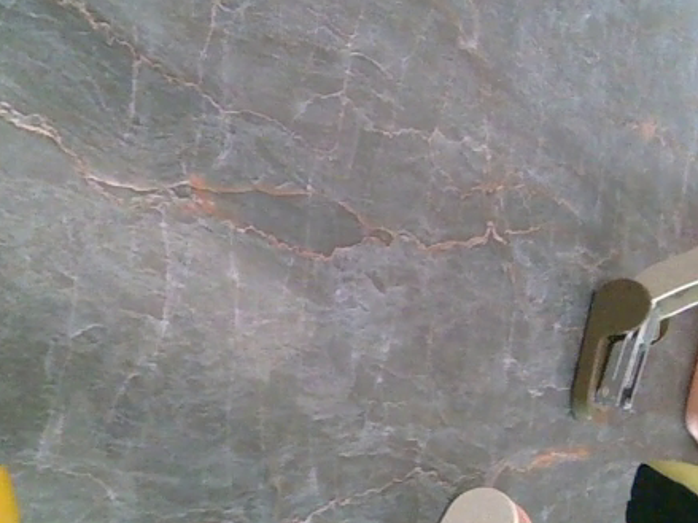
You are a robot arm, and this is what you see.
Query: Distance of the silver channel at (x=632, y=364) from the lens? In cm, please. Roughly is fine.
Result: approx. 29 centimetres
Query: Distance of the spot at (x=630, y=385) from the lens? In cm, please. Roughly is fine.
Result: approx. 29 centimetres
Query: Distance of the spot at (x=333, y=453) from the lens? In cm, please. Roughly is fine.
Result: approx. 18 centimetres
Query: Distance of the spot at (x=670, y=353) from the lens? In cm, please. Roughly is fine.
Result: approx. 37 centimetres
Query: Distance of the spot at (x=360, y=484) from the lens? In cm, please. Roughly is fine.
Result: approx. 19 centimetres
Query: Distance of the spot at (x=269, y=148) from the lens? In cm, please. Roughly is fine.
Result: approx. 16 centimetres
